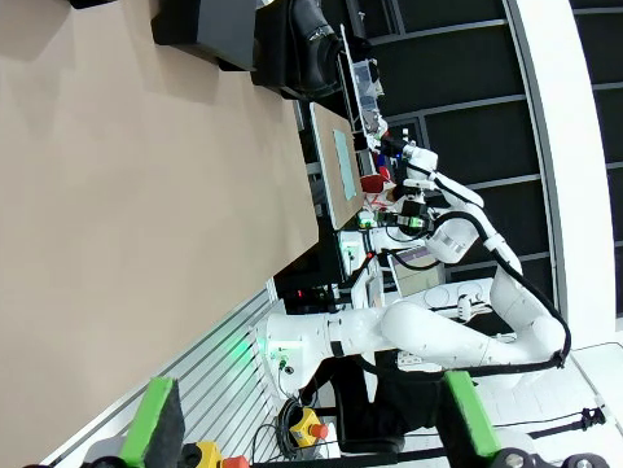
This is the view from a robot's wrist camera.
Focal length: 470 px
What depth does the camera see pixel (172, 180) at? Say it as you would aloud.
Fifty-seven centimetres.
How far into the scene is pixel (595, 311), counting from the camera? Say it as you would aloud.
Three hundred seventy-three centimetres.
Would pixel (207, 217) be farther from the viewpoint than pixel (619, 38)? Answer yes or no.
No.
